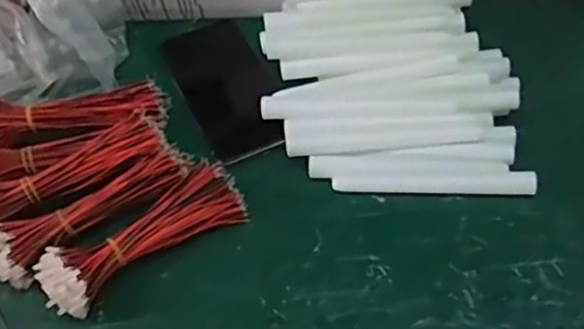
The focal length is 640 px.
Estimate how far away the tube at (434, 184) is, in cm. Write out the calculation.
Edge pixels: (332, 182), (537, 182)
Actual size: about 15.6 cm
Apparent size = 537 - 332 = 205 px
Depth = focal length * actual size / apparent size = 640 * 15.6 / 205 = 48.7 cm
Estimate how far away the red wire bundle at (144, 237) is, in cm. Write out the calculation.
Edge pixels: (46, 296), (236, 188)
Actual size: about 15.1 cm
Apparent size = sqrt((236 - 46)^2 + (296 - 188)^2) = 219 px
Depth = focal length * actual size / apparent size = 640 * 15.1 / 219 = 44.1 cm
